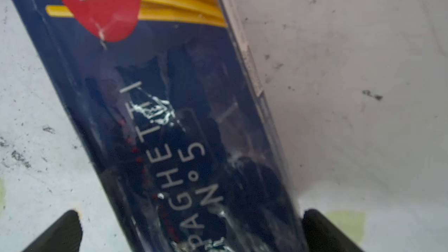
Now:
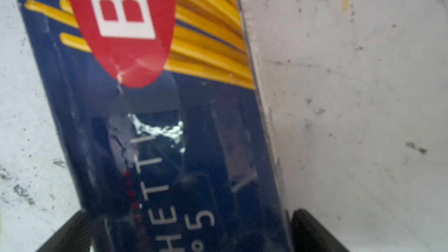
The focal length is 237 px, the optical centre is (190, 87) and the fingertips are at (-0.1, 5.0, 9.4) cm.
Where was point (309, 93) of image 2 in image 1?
[267, 49]
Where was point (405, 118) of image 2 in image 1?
[360, 67]
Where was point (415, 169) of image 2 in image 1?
[371, 115]
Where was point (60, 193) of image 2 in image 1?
[51, 156]
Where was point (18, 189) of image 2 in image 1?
[15, 155]
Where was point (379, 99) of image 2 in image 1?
[334, 50]
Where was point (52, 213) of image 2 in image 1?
[47, 173]
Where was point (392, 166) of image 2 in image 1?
[349, 114]
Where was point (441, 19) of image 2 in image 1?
out of view
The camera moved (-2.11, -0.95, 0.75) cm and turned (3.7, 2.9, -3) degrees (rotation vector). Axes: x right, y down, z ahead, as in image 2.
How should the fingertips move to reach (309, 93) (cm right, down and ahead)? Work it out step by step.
Match in image 1: (267, 49)
Lens distortion: small
Without the rotation = (267, 49) rotated by (-3.7, -2.9, 3) degrees = (255, 69)
Parallax in x = 255 - 309 = -54 px
Pixels from centre = 255 - 190 = 65 px
Depth = (focal length * move right - pixels from centre * move ahead) / parallax = (237 * (-2.11) - 65 * 0.75) / (-54) = (-500.07 - 48.75) / (-54) = -548.82 / (-54) = 10.2 cm
Right of the camera = (x - centre x) * depth / focal length = (309 - 190) * 10.2 / 237 = 5.1 cm
Down from the camera = (y - centre y) * depth / focal length = (93 - 87) * 10.2 / 237 = 0.3 cm
From the fingertips = (right, down, depth) - fingertips = (5.1, 0.3, 10.2) - (-0.1, 5.0, 9.4) = (5.2, -4.7, 0.8) cm
Between the fingers? no
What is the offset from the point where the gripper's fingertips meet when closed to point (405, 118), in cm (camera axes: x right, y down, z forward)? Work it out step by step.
Match in image 1: (360, 67)
Lens distortion: small
Without the rotation = (360, 67) rotated by (-3.7, -2.9, 3) degrees = (343, 91)
Parallax in x = 343 - 405 = -62 px
Pixels from centre = 343 - 190 = 153 px
Depth = (focal length * move right - pixels from centre * move ahead) / parallax = (237 * (-2.11) - 153 * 0.75) / (-62) = (-500.07 - 114.75) / (-62) = -614.82 / (-62) = 9.9 cm
Right of the camera = (x - centre x) * depth / focal length = (405 - 190) * 9.9 / 237 = 9.0 cm
Down from the camera = (y - centre y) * depth / focal length = (118 - 87) * 9.9 / 237 = 1.3 cm
From the fingertips = (right, down, depth) - fingertips = (9.0, 1.3, 9.9) - (-0.1, 5.0, 9.4) = (9.1, -3.7, 0.5) cm
Between the fingers? no
